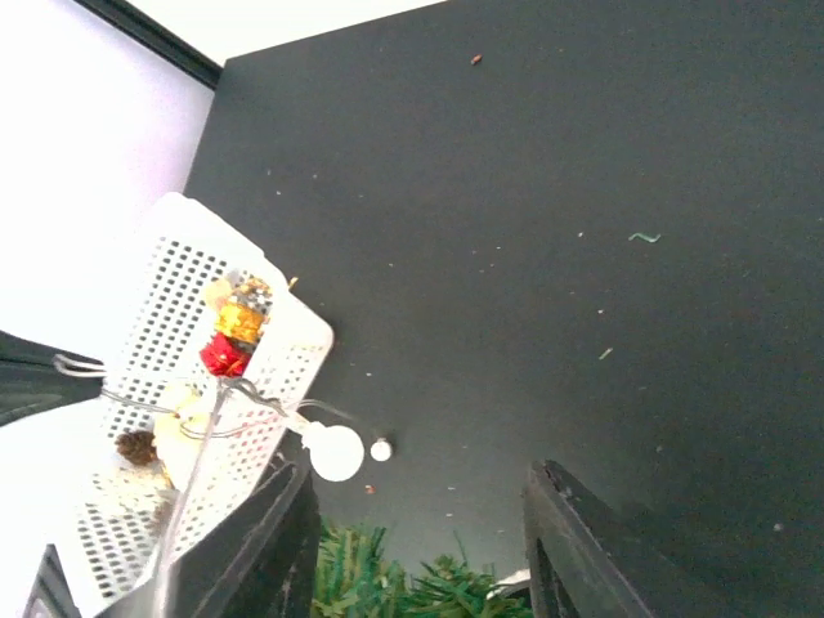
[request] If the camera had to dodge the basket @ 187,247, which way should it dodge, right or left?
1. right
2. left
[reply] 1. right
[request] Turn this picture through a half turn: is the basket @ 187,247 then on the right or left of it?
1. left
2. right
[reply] 2. right
